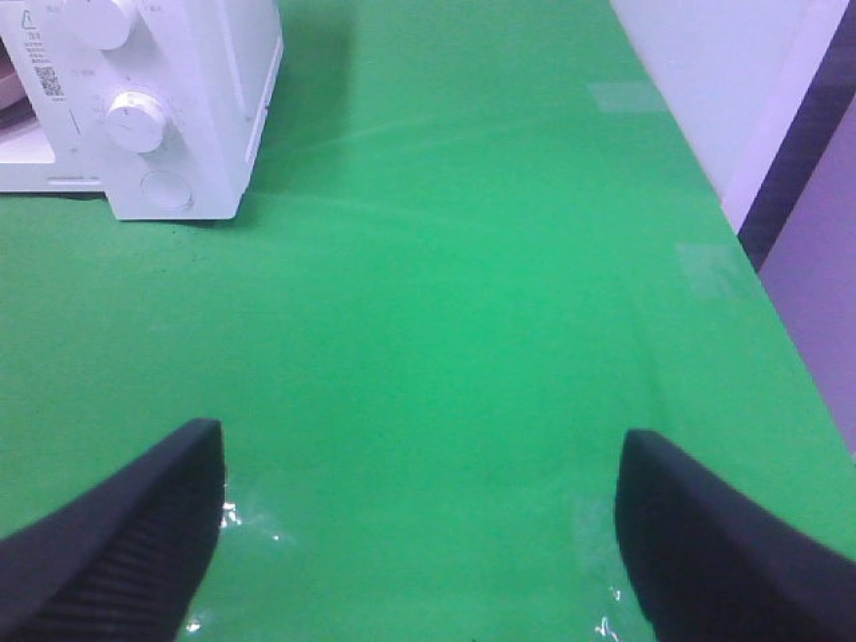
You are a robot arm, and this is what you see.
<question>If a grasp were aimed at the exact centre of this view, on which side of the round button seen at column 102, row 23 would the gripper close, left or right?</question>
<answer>right</answer>
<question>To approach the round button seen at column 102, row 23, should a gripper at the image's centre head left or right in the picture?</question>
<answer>left</answer>
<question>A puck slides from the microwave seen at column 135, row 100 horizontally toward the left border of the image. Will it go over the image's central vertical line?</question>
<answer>no</answer>
